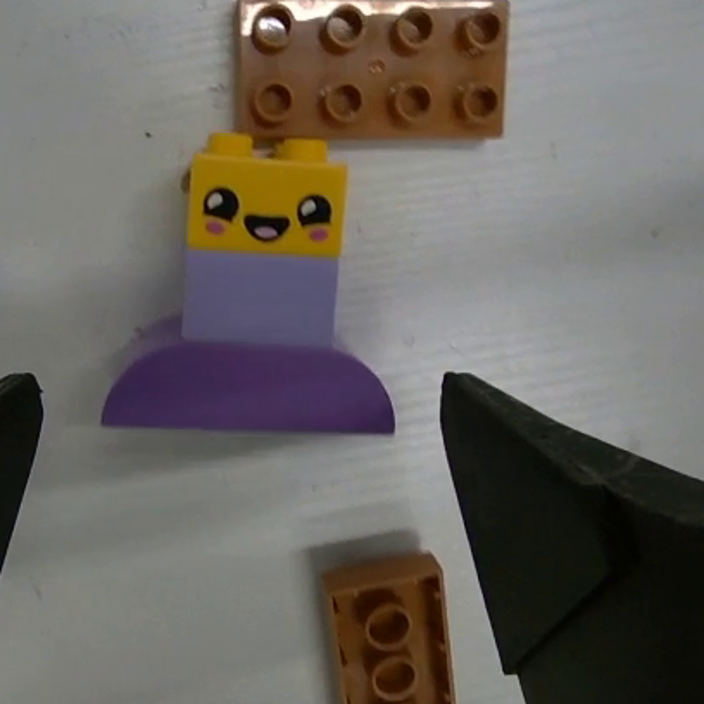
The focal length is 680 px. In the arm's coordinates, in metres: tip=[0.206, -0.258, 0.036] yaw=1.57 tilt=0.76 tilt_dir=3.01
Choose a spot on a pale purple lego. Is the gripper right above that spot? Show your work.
Pale purple lego: at (244, 297)
Going straight down, the gripper lands at: (235, 388)
Offset right in the image ≈ 0.001 m
Offset up in the image ≈ 0.021 m
Image right, in the arm's axes = (cos(yaw), sin(yaw)) = (cos(1.57), sin(1.57)) = (0.001, 1.000)
Image up, in the arm's axes = (-sin(yaw), cos(yaw)) = (-1.000, 0.001)
Move = offset right × image right + offset up × image up = 0.001 × (0.001, 1.000) + 0.021 × (-1.000, 0.001) = (-0.021, 0.001) m
Target = tip + move = (0.206, -0.258) + (-0.021, 0.001) = (0.185, -0.257) m
Length of the move = √((-0.021)² + 0.001²) = 0.021 m
Lined up (within 0.02 m)? 0.021 ≥ 0.02, so no
